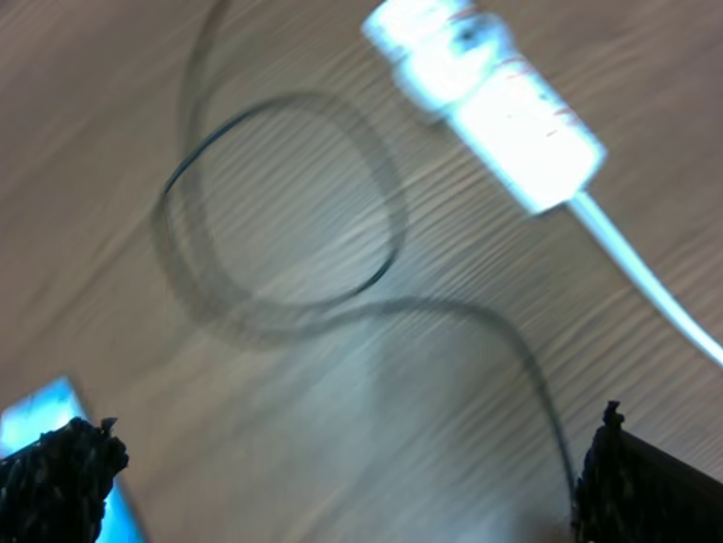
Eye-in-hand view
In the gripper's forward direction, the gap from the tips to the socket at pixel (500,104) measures 31.1 centimetres.
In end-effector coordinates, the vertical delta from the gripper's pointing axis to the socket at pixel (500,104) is 3.2 centimetres up.
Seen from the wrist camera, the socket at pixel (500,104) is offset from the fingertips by 10.8 centimetres to the right.
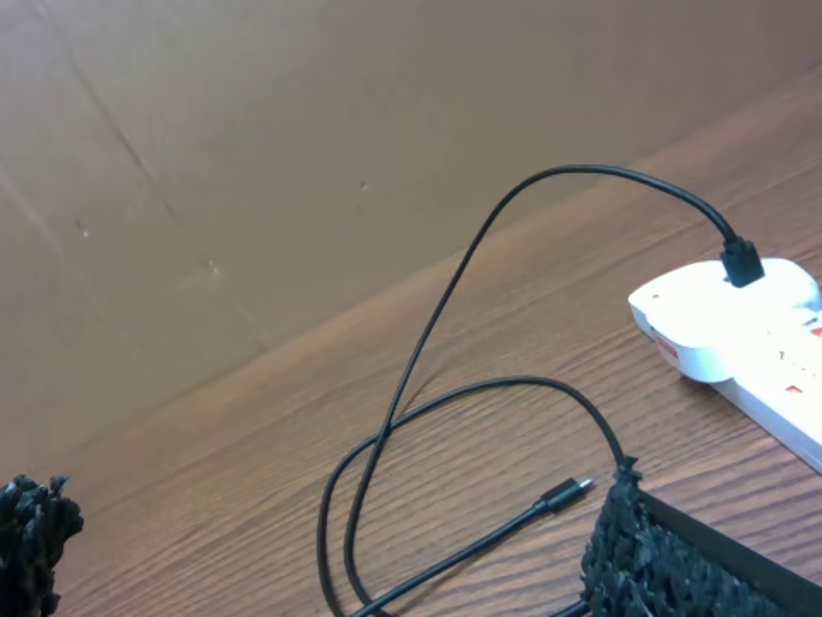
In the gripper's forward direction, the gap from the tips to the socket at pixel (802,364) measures 15.5 centimetres.
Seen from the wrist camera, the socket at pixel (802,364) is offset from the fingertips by 22.1 centimetres to the right.
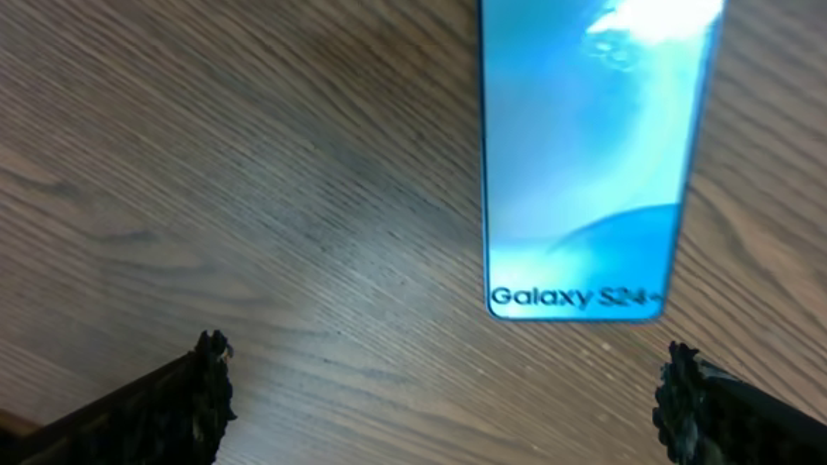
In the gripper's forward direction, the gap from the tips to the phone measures 8.9 centimetres.
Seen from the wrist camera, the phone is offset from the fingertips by 5.1 centimetres to the right.
